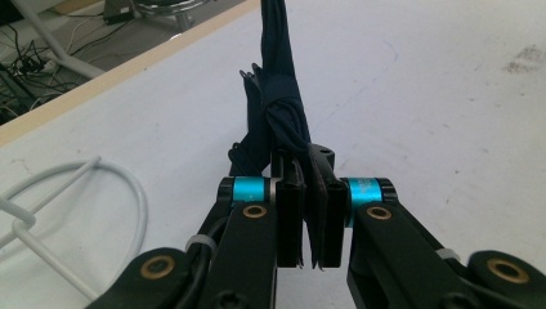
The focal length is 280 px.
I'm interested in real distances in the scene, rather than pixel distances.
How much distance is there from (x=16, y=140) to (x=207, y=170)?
0.197 m

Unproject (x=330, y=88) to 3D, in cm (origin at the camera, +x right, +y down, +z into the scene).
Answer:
(5.4, -6.3, 26.4)

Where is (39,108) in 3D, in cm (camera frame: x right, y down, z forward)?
(-27.2, -5.3, 32.2)

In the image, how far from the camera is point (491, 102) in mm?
235

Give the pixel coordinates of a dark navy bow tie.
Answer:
(280, 97)

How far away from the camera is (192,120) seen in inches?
10.08

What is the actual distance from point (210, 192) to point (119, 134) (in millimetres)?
115

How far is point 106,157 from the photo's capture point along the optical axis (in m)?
0.239

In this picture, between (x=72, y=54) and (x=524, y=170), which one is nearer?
(x=524, y=170)

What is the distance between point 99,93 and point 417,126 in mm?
336

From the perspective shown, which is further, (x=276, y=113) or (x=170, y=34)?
(x=170, y=34)

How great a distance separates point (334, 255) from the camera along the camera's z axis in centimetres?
8.4

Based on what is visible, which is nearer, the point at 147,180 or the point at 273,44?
the point at 273,44

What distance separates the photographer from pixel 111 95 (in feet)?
0.952

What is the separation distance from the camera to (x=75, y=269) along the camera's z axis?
182mm

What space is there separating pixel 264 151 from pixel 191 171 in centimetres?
11.6

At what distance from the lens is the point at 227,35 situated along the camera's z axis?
340mm

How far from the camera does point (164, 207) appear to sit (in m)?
0.204
